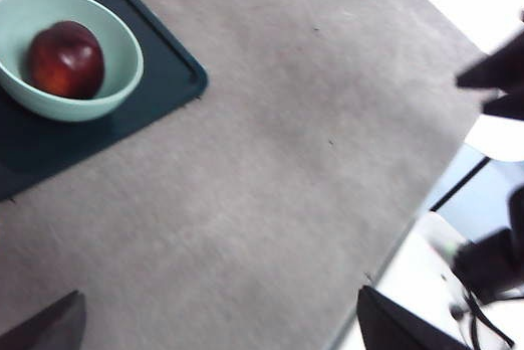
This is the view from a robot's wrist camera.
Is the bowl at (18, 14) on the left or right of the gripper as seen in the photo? Left
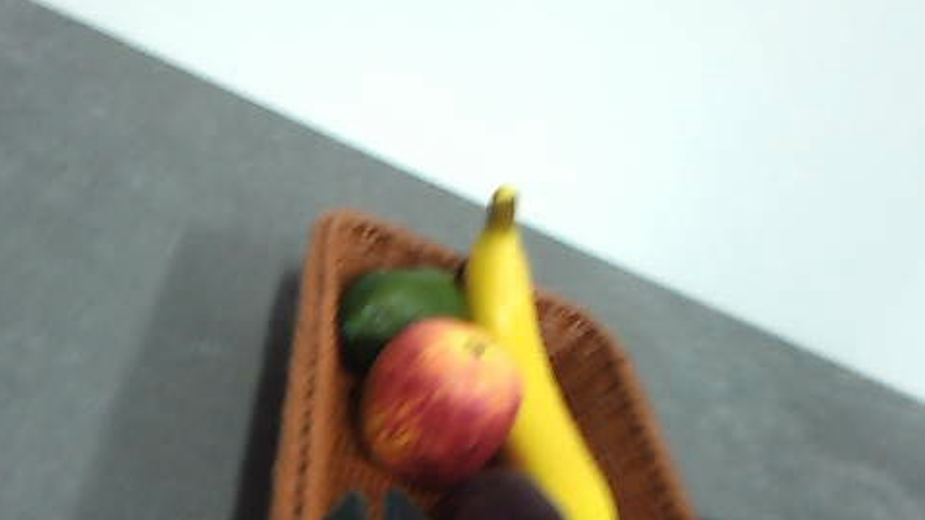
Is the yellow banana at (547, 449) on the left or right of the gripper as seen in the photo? Right
